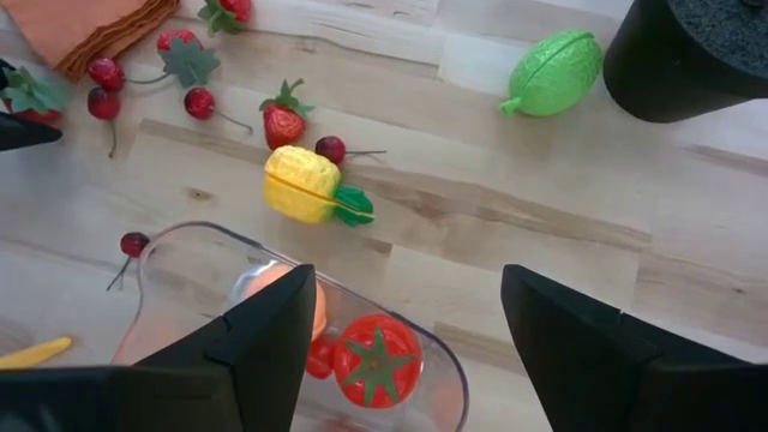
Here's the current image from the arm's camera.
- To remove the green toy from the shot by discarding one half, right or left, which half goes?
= right
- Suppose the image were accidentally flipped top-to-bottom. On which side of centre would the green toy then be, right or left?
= right
